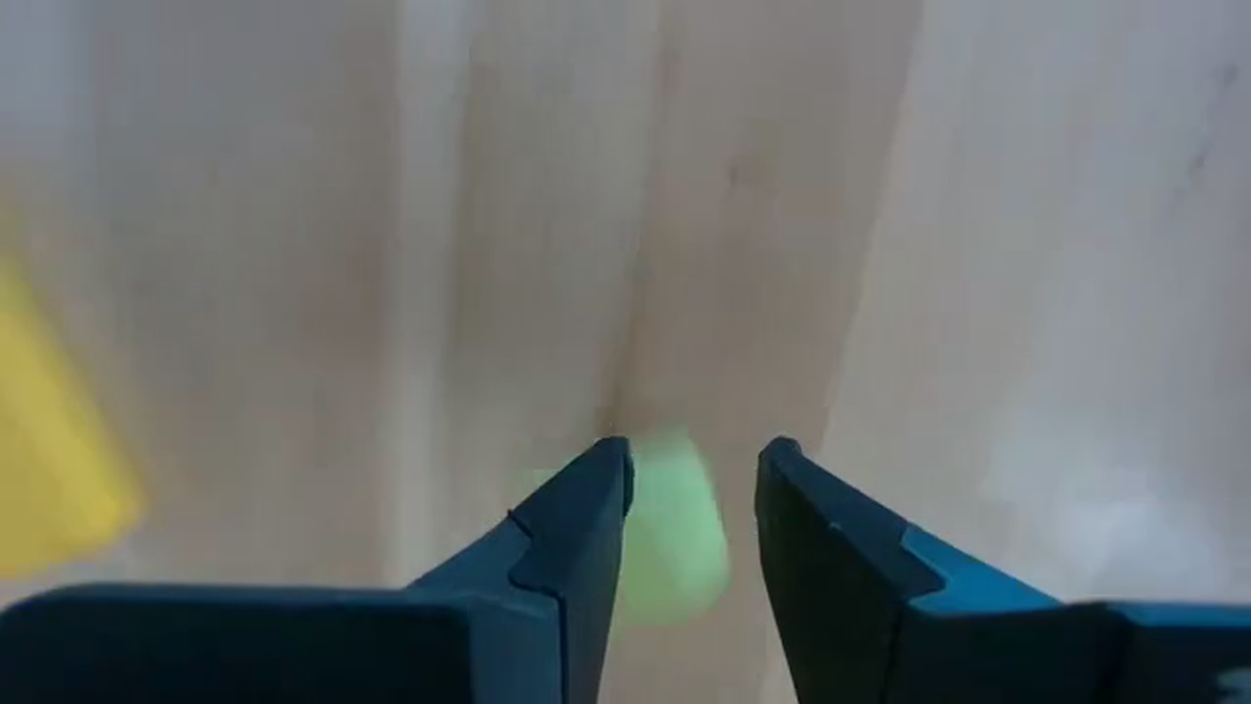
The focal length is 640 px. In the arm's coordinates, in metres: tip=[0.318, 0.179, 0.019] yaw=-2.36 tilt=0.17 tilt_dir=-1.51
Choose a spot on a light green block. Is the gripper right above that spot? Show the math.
Light green block: at (673, 528)
Where the gripper would land: (663, 420)
Offset right in the picture ≈ 0.003 m
Offset up in the picture ≈ -0.027 m
Picture right, in the arm's axes = (cos(yaw), sin(yaw)) = (cos(-2.36), sin(-2.36)) = (-0.710, -0.704)
Picture up, in the arm's axes = (-sin(yaw), cos(yaw)) = (0.704, -0.710)
Move = offset right · picture right + offset up · picture up = 0.003 · (-0.710, -0.704) + (-0.027) · (0.704, -0.710) = (-0.021, 0.017) m
Goal = tip + move = (0.318, 0.179) + (-0.021, 0.017) = (0.297, 0.196) m
Length of the move = √((-0.021)² + 0.017²) = 0.027 m
Lined up (within 0.02 m)? 0.027 ≥ 0.02, so no
